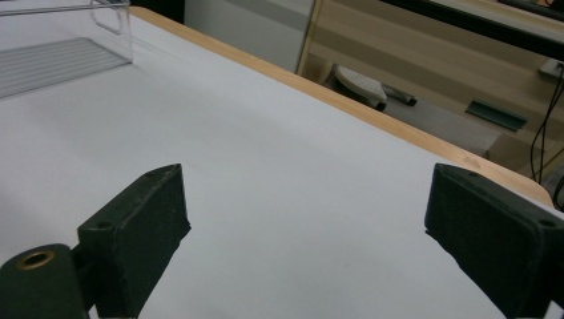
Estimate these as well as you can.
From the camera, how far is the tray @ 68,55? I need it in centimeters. 30.7 centimetres
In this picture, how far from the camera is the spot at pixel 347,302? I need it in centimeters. 19.2 centimetres
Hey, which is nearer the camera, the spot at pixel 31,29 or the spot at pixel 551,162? The spot at pixel 31,29
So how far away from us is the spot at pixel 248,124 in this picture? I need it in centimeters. 32.4 centimetres
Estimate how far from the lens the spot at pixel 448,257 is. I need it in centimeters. 24.1 centimetres
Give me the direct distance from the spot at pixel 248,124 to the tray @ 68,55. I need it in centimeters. 20.5 centimetres
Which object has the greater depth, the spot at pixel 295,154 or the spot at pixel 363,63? The spot at pixel 363,63
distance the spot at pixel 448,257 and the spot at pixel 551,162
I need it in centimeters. 135.8 centimetres
